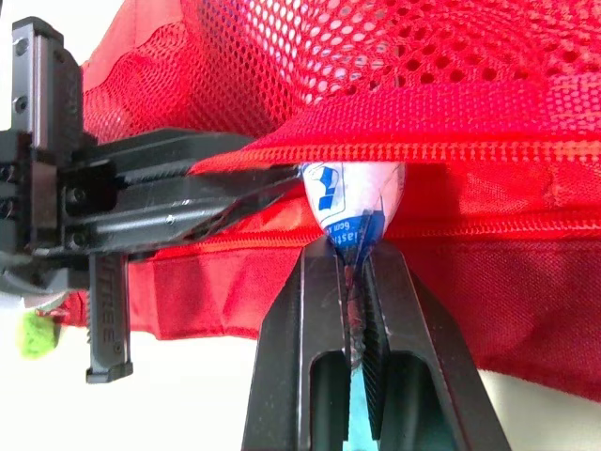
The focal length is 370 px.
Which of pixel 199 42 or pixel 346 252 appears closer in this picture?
pixel 346 252

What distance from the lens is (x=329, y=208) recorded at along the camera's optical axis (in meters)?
0.084

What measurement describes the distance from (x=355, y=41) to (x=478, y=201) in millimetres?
54

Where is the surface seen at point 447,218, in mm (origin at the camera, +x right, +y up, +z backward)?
(42, 2, -106)

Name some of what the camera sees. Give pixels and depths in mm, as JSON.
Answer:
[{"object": "white packet", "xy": [347, 197], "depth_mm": 82}]

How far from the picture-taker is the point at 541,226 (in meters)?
0.093

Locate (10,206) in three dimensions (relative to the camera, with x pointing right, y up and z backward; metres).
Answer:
(-0.078, 0.006, -0.097)

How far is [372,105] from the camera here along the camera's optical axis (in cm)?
7.2

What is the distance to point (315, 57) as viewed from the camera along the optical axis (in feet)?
0.326

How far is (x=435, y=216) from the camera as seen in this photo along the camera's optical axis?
10.7cm

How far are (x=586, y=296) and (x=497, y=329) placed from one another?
0.022 metres

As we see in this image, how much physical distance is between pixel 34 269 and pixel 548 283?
145 mm

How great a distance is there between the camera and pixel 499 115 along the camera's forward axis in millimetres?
62

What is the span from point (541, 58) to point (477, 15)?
1.9 cm

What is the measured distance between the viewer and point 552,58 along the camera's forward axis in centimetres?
7.0

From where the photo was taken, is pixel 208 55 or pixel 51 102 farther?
pixel 208 55

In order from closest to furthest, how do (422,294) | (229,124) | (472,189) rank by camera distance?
(422,294), (472,189), (229,124)

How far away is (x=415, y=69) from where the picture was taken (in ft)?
0.258
